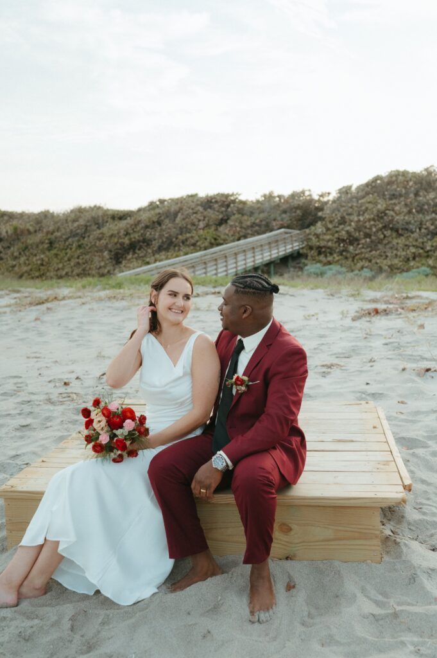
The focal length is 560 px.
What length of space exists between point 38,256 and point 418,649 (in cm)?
2798

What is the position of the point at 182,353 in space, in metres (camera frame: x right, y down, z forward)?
(-0.24, 0.16, 3.72)

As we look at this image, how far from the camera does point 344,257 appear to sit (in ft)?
76.0

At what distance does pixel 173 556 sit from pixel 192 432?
0.78m

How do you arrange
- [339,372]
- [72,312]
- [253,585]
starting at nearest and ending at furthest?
[253,585] < [339,372] < [72,312]

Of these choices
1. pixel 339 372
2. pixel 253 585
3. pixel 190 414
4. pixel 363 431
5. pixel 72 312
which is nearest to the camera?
pixel 253 585

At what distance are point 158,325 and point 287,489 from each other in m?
1.42

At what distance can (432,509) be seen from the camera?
396 cm

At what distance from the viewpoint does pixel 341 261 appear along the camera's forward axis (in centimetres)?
2283

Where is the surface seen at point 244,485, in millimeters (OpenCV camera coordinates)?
(140, 829, 2988)

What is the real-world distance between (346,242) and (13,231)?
59.0 feet

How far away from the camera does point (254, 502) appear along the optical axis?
2.97m

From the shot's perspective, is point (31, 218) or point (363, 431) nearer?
point (363, 431)

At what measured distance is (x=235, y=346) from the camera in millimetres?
3570

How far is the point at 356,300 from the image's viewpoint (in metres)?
12.1

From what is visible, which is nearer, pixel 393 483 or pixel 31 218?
pixel 393 483

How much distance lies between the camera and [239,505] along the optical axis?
119 inches

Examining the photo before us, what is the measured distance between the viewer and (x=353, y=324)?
31.8 feet

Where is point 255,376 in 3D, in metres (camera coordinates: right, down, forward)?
(0.22, 0.28, 3.38)

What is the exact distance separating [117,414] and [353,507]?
1512 mm

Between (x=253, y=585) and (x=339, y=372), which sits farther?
(x=339, y=372)

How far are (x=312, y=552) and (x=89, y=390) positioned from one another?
4274mm

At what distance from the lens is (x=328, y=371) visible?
24.1 feet
